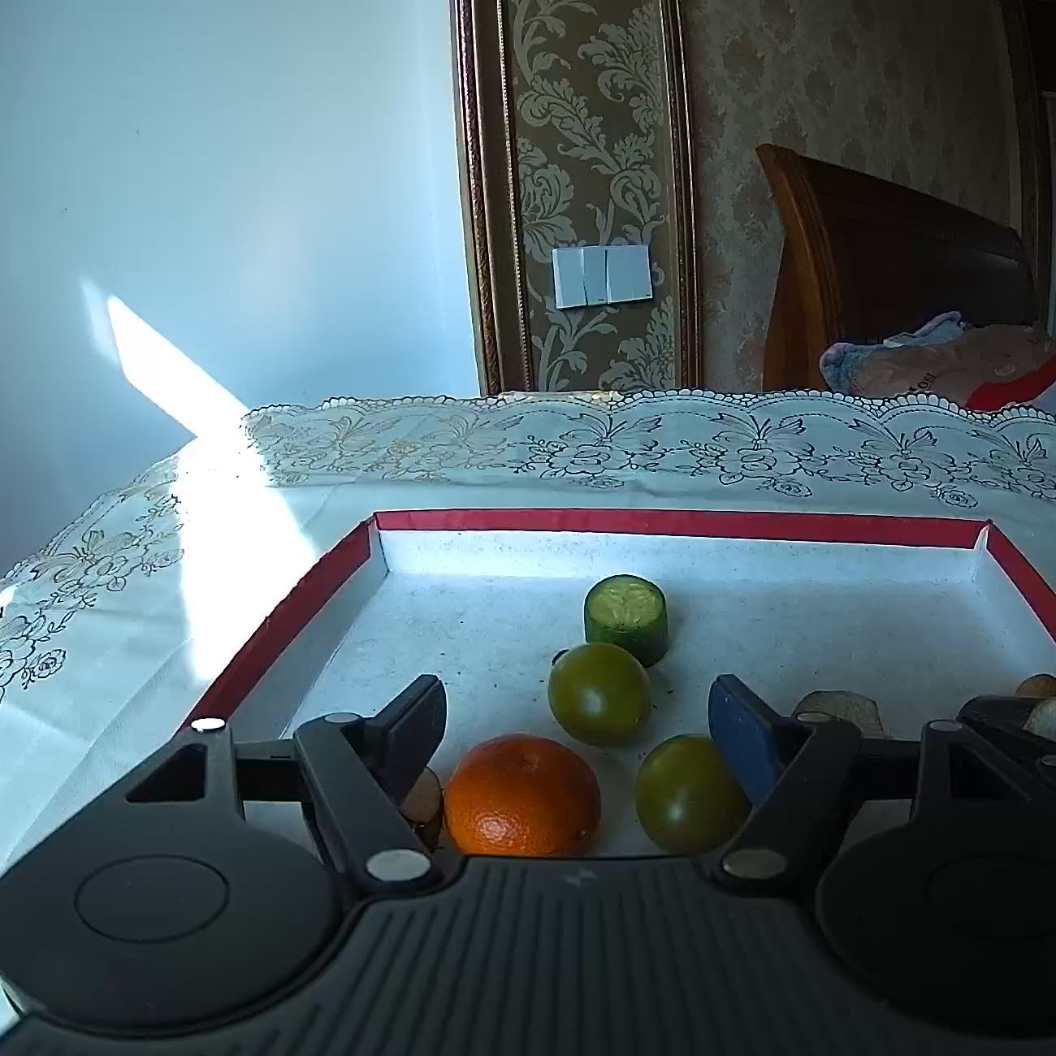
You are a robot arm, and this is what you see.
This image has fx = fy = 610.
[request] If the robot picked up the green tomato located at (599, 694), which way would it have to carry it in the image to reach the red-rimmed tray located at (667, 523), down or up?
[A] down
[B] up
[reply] [B]
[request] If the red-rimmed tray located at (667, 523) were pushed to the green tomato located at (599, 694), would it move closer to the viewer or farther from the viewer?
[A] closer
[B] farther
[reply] [A]
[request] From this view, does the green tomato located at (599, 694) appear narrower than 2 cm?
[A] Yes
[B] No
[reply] [B]
